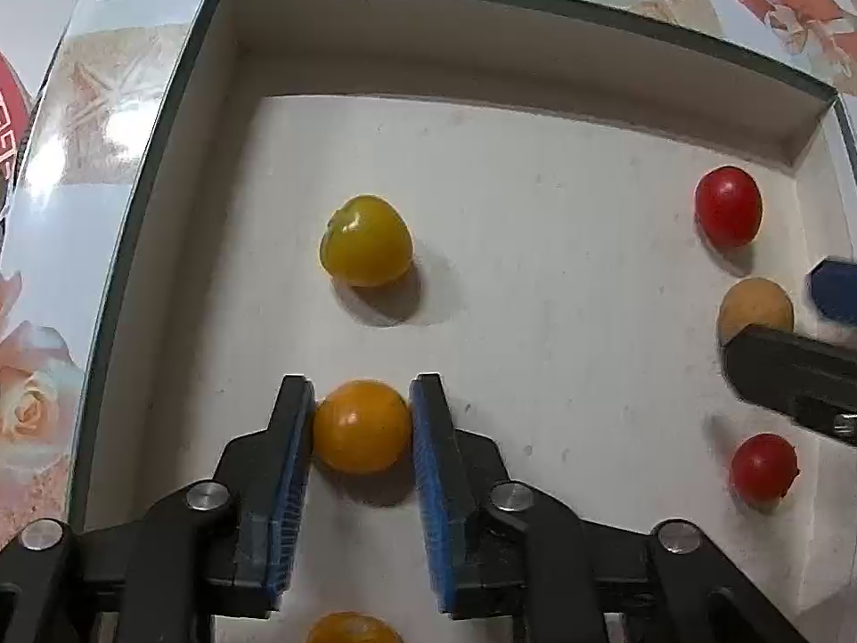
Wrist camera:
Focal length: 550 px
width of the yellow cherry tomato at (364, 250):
21 mm.
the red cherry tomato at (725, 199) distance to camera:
132 mm.
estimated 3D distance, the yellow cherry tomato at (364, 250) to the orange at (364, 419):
38 mm.
